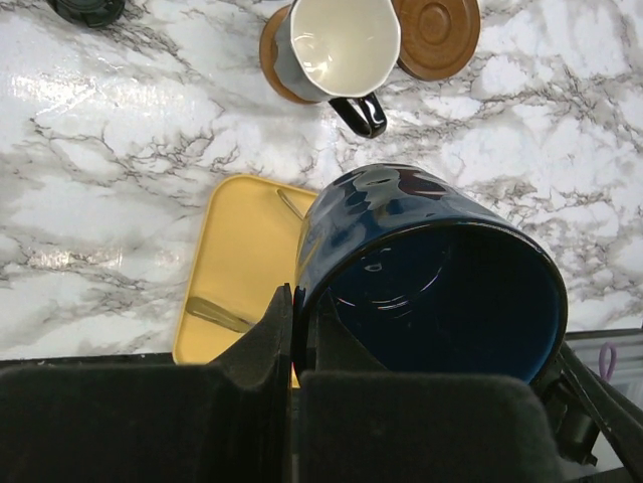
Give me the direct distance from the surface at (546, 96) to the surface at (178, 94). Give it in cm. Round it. approx 43 centimetres
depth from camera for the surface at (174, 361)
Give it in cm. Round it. Its depth is about 41 centimetres.
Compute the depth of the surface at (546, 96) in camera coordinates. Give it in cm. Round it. Depth: 49 centimetres.
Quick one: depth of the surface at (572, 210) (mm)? The surface at (572, 210) sits about 547 millimetres away.
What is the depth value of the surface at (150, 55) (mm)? Roughly 342 millimetres.
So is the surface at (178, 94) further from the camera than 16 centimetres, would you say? Yes
